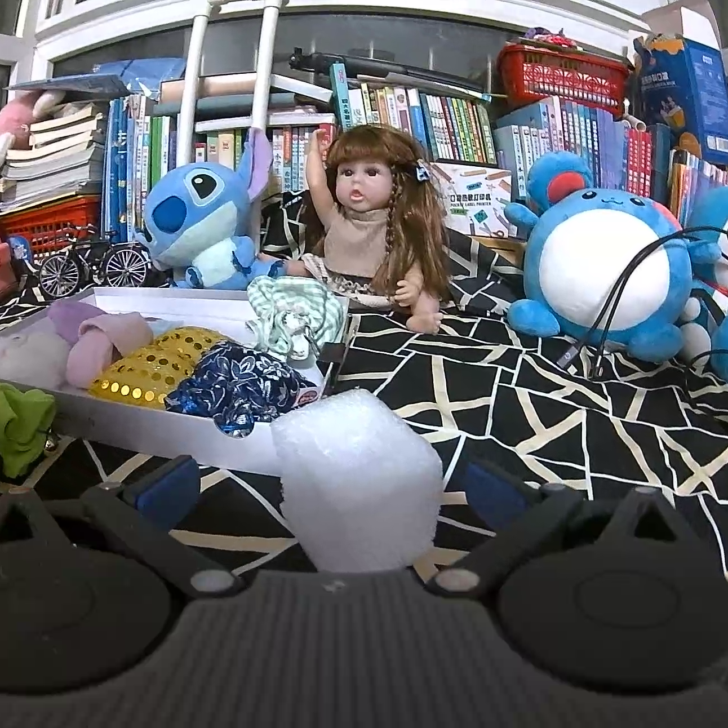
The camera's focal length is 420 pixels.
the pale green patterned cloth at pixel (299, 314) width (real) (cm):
7.1
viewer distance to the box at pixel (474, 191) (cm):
52.6
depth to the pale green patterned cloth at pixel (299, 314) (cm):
32.4
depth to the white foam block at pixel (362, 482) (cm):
14.1
